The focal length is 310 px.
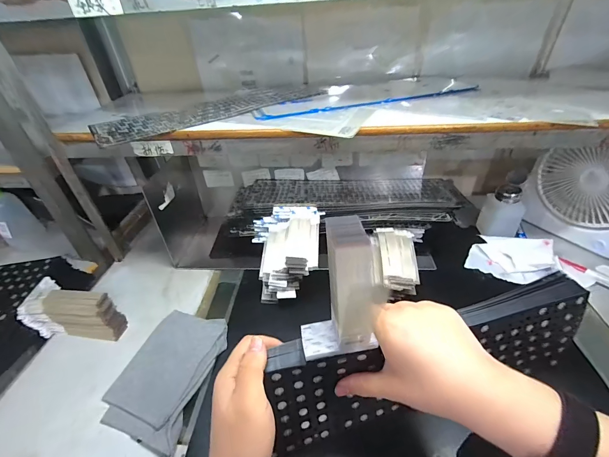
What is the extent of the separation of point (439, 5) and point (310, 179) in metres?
0.40

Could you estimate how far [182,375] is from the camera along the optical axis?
0.39 meters

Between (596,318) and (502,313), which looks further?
(596,318)

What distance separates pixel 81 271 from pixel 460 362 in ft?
2.05

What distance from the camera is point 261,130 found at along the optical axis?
0.43 meters

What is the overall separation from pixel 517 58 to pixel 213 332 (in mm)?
751

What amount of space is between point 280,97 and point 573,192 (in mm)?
559

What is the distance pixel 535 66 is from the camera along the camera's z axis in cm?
61.0

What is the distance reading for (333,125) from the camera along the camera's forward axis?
414 millimetres

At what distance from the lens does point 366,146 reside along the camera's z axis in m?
0.42

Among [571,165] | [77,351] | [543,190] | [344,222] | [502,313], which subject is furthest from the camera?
[543,190]

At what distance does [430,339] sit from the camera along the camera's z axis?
0.26 meters

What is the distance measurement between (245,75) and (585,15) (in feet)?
2.12

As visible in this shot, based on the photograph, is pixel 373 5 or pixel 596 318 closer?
pixel 596 318

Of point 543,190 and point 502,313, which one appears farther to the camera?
point 543,190

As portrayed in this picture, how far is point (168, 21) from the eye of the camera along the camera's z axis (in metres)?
0.62

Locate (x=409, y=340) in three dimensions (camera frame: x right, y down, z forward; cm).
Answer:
(8.8, 9.4, 26.0)

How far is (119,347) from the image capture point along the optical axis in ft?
1.48

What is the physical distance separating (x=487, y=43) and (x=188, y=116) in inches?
23.10

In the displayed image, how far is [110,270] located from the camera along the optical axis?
589 mm

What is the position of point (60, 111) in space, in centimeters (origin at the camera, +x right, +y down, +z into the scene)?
(-57.4, -27.4, 73.0)

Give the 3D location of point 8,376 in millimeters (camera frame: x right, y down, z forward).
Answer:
(-413, 206, 434)

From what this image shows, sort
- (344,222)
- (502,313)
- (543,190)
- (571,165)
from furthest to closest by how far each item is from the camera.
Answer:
(543,190) → (571,165) → (502,313) → (344,222)
